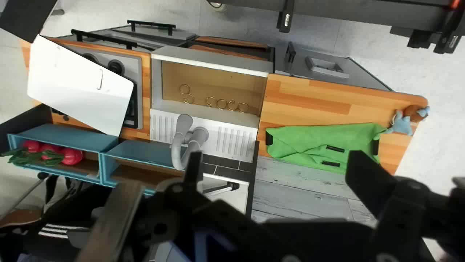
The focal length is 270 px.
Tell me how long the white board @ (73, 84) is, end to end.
about 32.3 centimetres

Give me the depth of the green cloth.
about 75.4 centimetres

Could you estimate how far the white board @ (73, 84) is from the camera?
about 80.5 centimetres

